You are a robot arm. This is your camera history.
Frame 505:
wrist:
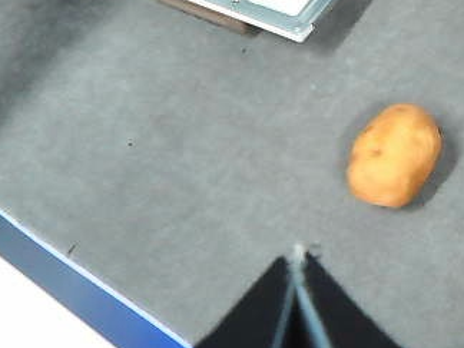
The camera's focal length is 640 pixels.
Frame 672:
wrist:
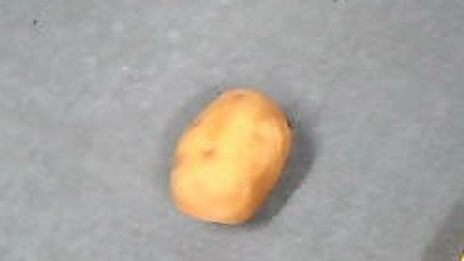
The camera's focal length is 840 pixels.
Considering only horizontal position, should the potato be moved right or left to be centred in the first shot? left
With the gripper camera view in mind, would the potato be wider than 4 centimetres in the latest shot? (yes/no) yes
